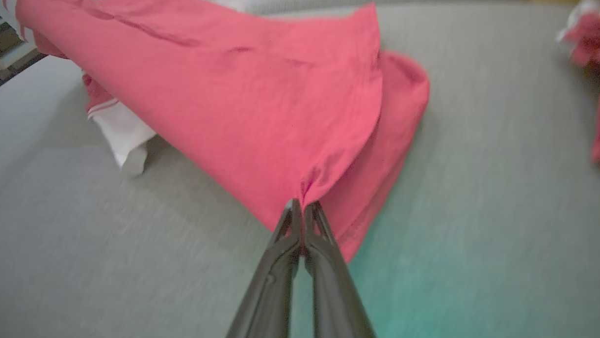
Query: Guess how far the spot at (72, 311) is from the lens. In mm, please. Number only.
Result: 144
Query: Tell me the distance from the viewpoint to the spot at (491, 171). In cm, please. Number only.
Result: 13.6
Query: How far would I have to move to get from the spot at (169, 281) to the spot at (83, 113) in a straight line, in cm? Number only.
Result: 25.0
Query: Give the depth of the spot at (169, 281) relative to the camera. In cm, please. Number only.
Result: 13.9
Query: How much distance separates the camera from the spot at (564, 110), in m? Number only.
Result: 0.151
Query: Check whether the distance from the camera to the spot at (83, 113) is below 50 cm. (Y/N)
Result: Y.
